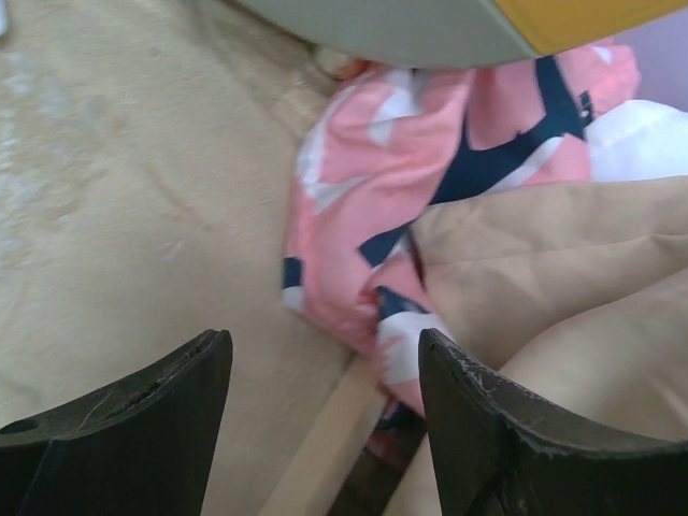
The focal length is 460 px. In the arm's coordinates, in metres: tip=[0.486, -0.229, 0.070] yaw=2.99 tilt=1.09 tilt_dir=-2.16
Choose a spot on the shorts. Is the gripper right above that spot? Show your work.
Shorts: at (390, 183)
Going straight down, the gripper lands at: (247, 333)
Offset right in the picture ≈ 0.036 m
Offset up in the picture ≈ 0.059 m
Picture right, in the arm's axes = (cos(yaw), sin(yaw)) = (cos(2.99), sin(2.99)) = (-0.989, 0.151)
Picture up, in the arm's axes = (-sin(yaw), cos(yaw)) = (-0.151, -0.989)
Move = offset right × picture right + offset up × picture up = 0.036 × (-0.989, 0.151) + 0.059 × (-0.151, -0.989) = (-0.045, -0.053) m
New position = tip + move = (0.486, -0.229) + (-0.045, -0.053) = (0.441, -0.282) m
Length of the move = √((-0.045)² + (-0.053)²) = 0.070 m
Lined up (within 0.02 m)? 0.070 ≥ 0.02, so no
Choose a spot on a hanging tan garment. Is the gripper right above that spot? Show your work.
Hanging tan garment: at (616, 280)
Going straight down, the gripper lands at: (247, 333)
Offset right in the picture ≈ 0.118 m
Offset up in the picture ≈ 0.022 m
Picture right, in the arm's axes = (cos(yaw), sin(yaw)) = (cos(2.99), sin(2.99)) = (-0.989, 0.151)
Picture up, in the arm's axes = (-sin(yaw), cos(yaw)) = (-0.151, -0.989)
Move = offset right × picture right + offset up × picture up = 0.118 × (-0.989, 0.151) + 0.022 × (-0.151, -0.989) = (-0.120, -0.004) m
New position = tip + move = (0.486, -0.229) + (-0.120, -0.004) = (0.366, -0.233) m
Length of the move = √((-0.120)² + (-0.004)²) = 0.120 m
Lined up (within 0.02 m)? 0.120 ≥ 0.02, so no
